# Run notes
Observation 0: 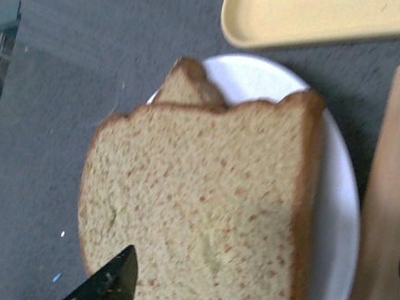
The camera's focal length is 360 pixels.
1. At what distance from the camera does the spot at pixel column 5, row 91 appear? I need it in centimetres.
65.5cm
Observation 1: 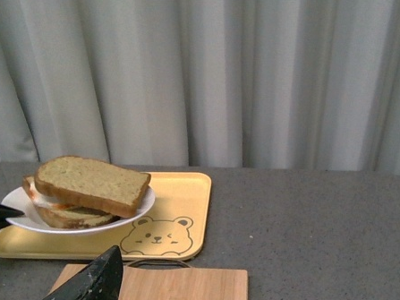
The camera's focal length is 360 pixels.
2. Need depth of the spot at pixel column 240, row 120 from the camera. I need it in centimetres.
69.3cm
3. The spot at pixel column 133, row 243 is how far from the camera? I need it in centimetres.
52.5cm
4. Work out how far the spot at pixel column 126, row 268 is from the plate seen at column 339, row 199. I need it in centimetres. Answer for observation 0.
9.3cm
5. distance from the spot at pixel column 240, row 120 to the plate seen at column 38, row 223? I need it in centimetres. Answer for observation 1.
39.0cm
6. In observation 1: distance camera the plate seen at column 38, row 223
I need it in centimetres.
49.4cm
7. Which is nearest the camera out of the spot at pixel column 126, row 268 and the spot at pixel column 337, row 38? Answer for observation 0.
The spot at pixel column 126, row 268
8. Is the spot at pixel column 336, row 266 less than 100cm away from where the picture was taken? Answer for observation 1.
Yes
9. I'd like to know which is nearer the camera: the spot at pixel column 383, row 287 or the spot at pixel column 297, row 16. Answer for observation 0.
The spot at pixel column 383, row 287
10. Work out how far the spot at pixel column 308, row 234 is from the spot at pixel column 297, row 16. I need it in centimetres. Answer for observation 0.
13.6cm
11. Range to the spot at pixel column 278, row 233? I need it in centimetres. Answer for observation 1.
53.1cm
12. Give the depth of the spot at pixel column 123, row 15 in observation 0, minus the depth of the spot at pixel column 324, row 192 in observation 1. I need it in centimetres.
-24.2cm
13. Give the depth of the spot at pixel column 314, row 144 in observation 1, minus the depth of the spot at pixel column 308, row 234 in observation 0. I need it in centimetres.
58.9cm
